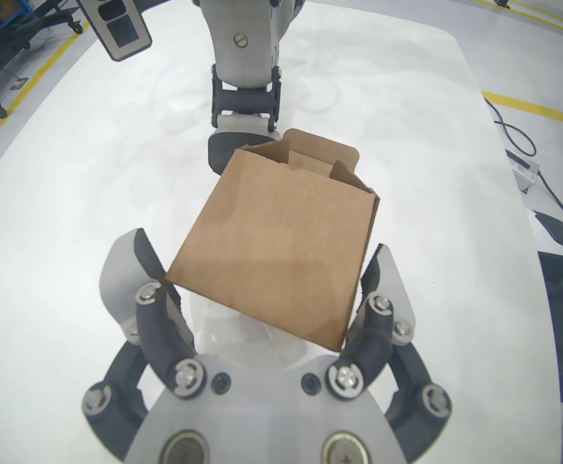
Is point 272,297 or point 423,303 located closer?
point 272,297

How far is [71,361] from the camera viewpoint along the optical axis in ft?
0.479

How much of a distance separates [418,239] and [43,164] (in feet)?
1.295

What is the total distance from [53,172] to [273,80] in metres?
0.245

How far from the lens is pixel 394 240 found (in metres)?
0.189

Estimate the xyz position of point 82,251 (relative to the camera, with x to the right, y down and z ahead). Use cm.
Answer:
(-16.5, 1.4, 17.8)

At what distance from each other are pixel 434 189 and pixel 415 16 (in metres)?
2.328

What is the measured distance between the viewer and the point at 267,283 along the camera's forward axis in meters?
0.098

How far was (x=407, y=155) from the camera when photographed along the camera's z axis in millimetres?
227

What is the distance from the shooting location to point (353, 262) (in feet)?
0.326

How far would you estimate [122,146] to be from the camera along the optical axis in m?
0.221

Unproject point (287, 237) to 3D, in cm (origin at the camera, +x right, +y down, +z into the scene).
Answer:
(0.9, 0.1, 10.3)

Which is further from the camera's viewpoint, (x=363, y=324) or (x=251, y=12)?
(x=251, y=12)

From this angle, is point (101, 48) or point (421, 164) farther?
point (101, 48)

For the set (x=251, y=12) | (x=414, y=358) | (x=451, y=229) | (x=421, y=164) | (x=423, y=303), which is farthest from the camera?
(x=421, y=164)

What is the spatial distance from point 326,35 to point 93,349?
1.573ft

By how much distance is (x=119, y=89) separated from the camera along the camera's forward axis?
0.836ft

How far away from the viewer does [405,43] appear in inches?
12.23

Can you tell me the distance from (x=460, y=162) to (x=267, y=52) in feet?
0.795

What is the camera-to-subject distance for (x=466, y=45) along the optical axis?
1345mm

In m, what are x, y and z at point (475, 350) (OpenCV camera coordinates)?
(0.166, 0.092, 0.155)

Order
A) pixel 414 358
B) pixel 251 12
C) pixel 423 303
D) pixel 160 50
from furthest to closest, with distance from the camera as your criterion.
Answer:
pixel 160 50
pixel 423 303
pixel 251 12
pixel 414 358

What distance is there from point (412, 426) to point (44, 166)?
1.154 feet
